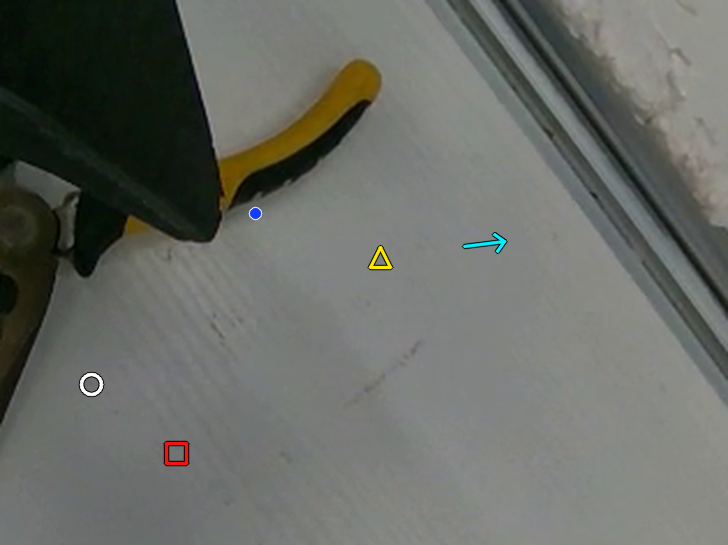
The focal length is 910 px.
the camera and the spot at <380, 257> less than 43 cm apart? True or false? true
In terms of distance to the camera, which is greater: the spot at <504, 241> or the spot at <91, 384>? the spot at <504, 241>
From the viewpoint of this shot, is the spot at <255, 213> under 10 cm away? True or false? false
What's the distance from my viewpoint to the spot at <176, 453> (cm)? roughly 21.9 cm
